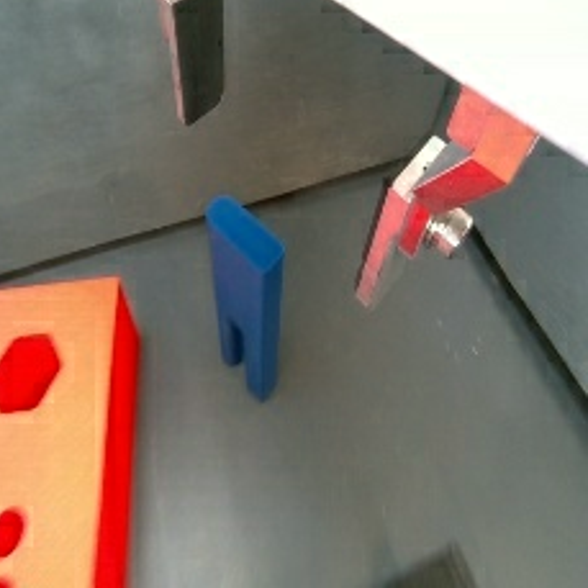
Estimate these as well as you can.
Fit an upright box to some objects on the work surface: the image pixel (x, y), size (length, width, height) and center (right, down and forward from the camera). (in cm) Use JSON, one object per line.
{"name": "blue plastic block", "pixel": [247, 260], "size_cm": [3.9, 1.7, 10.0], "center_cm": [-2.5, 0.6, 21.4]}

